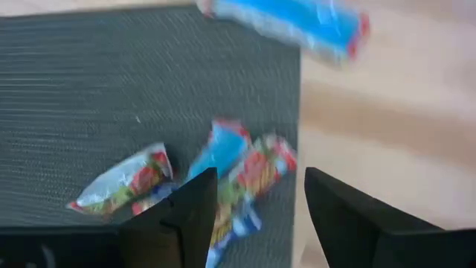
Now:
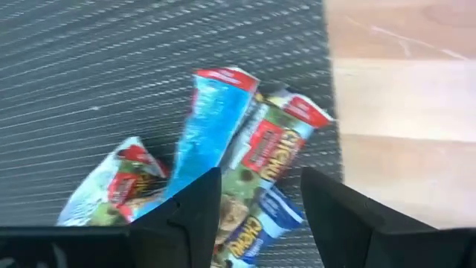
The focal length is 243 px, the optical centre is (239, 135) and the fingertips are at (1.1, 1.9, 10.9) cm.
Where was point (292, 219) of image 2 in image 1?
[253, 225]
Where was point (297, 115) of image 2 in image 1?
[277, 154]
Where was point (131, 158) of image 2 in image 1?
[154, 158]
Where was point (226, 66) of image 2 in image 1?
[234, 118]
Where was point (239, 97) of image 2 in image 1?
[239, 140]
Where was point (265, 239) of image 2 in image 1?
[232, 236]
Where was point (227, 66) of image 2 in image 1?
[234, 118]
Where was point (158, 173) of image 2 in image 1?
[170, 175]
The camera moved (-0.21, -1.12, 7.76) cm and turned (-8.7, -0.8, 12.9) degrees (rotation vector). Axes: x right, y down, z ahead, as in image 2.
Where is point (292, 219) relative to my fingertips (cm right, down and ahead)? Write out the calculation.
In image 1: (253, 225)
Lens distortion: small
With the camera's turn undone = (253, 225) rotated by (8.7, 0.8, -12.9) degrees = (271, 180)
Shift in y = 180 - 219 = -39 px
Pixels from centre = 180 - 135 = 45 px
Depth = (focal length × move down - pixels from centre × move ahead) / shift = (243 × (-1.12) - 45 × 7.76) / (-39) = (-272.16 - 349.2) / (-39) = -621.36 / (-39) = 15.9 cm
Right of the camera = (x - centre x) × depth / focal length = (292 - 239) × 15.9 / 243 = 3.5 cm
Down from the camera = (y - centre y) × depth / focal length = (219 - 135) × 15.9 / 243 = 5.5 cm
From the fingertips = (right, down, depth) - fingertips = (3.5, 5.5, 15.9) - (1.1, 1.9, 10.9) = (2.4, 3.6, 5.0) cm
Between the fingers? no
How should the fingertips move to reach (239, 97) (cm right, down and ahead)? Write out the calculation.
In image 1: (239, 140)
Lens distortion: small
With the camera's turn undone = (239, 140) rotated by (8.7, 0.8, -12.9) degrees = (239, 103)
Shift in y = 103 - 97 = 6 px, too small to triangulate
Estimated depth ≈ 13.6 cm
Right of the camera = (x - centre x) × depth / focal length = (239 - 239) × 13.6 / 243 = 0.0 cm
Down from the camera = (y - centre y) × depth / focal length = (97 - 135) × 13.6 / 243 = -2.1 cm
From the fingertips = (right, down, depth) - fingertips = (0.0, -2.1, 13.6) - (1.1, 1.9, 10.9) = (-1.1, -4.0, 2.7) cm
Between the fingers? no
